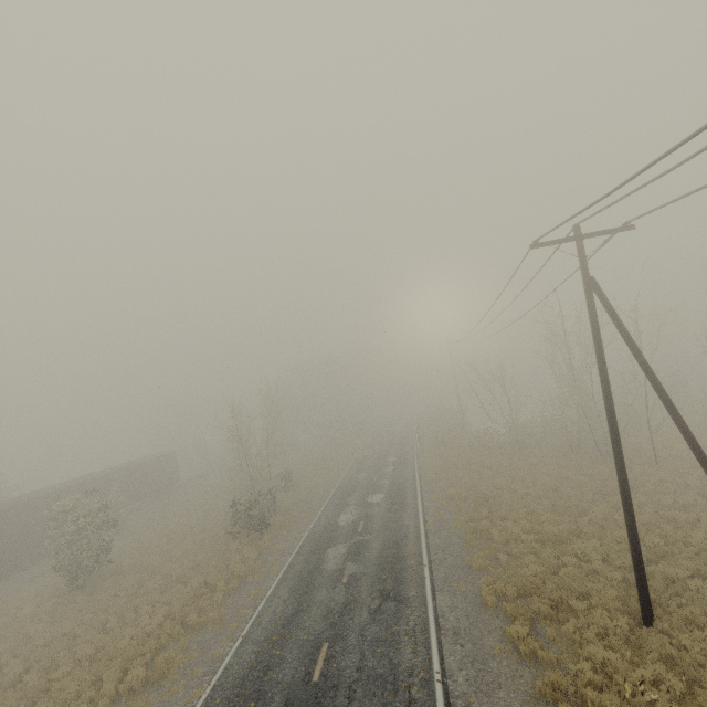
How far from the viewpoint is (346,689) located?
33.0 feet

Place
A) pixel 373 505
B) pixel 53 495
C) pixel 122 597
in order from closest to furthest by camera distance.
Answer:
pixel 122 597
pixel 373 505
pixel 53 495

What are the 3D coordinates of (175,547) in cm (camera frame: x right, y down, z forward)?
(-1225, 1331, 2427)

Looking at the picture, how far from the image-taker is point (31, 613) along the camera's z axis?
1900 cm

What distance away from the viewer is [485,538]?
685 inches

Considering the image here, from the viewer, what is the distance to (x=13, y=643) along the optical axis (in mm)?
16078

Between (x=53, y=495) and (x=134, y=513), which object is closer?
(x=53, y=495)

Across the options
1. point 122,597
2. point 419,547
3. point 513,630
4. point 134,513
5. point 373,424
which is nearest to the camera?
point 513,630

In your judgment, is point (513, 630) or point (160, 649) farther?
point (160, 649)

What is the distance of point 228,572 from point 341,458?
24.9 meters

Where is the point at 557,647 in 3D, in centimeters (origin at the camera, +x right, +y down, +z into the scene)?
(602, 869, 1044)

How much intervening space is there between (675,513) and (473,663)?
1225cm

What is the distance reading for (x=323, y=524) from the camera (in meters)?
23.2

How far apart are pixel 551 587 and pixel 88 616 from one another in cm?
2153

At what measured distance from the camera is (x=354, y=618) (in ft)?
43.0

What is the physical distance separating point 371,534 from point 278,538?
22.1 feet

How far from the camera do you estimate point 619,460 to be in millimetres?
10750

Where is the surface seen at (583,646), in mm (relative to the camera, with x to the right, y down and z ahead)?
(6526, 8310, 10016)

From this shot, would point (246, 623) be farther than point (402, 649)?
Yes
